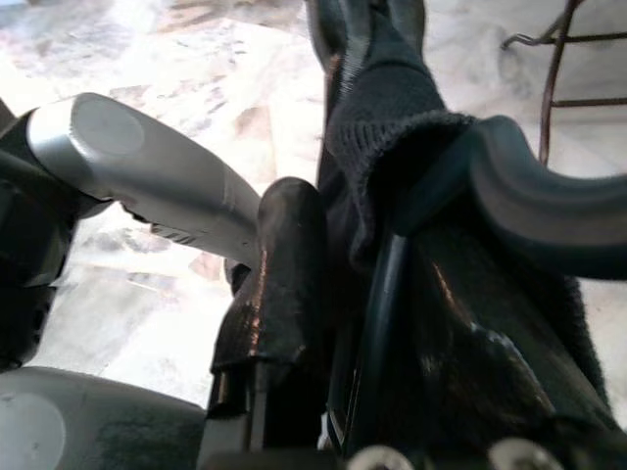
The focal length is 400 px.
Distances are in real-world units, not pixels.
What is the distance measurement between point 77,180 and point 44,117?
0.05 metres

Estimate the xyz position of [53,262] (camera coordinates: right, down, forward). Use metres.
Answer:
(-0.170, 0.021, 0.252)

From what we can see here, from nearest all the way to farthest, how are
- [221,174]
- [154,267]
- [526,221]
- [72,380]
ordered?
[526,221]
[72,380]
[221,174]
[154,267]

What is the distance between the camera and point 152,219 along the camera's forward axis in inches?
13.41

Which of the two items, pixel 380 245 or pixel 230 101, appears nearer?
pixel 380 245

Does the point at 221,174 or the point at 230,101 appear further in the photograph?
the point at 230,101

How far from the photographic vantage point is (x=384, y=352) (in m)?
0.08

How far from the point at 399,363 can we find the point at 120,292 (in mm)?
1031

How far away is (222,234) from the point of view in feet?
1.28

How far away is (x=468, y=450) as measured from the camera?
0.07 metres

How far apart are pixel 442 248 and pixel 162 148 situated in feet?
0.94

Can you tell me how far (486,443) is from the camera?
7.0cm

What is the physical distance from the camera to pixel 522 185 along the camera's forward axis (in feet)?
0.23

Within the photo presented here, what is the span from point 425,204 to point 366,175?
0.01 metres

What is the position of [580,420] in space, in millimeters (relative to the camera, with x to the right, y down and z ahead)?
(43, 30, 63)

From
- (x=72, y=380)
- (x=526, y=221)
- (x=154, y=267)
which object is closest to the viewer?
(x=526, y=221)

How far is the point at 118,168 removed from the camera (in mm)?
281

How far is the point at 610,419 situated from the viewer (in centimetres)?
6.6

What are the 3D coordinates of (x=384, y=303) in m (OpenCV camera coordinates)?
(0.014, 0.014, 0.078)

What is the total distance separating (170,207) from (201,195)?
27 mm

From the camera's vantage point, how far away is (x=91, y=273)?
101.6cm

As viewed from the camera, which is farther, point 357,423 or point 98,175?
point 98,175
